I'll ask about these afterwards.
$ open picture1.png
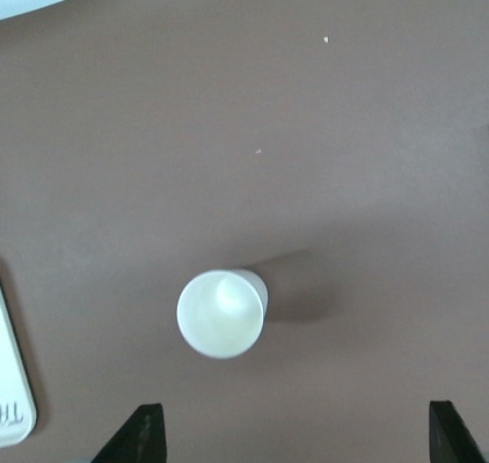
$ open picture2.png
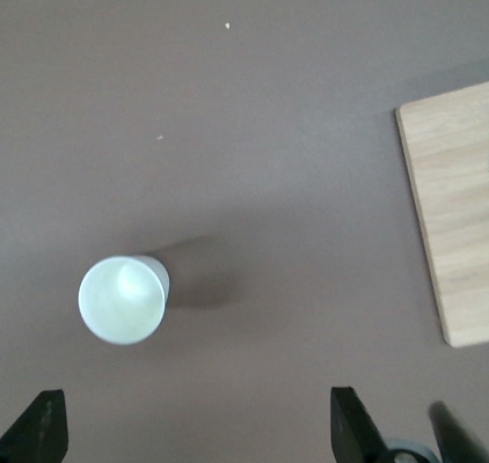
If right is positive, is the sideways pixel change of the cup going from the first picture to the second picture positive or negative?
Negative
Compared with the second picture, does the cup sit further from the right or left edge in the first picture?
Left
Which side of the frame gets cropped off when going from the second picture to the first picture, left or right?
Right
